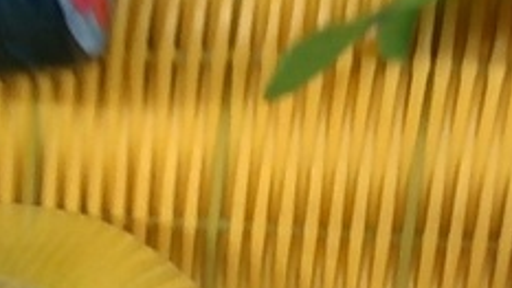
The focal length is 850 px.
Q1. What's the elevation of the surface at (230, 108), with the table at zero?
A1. 0.0 cm

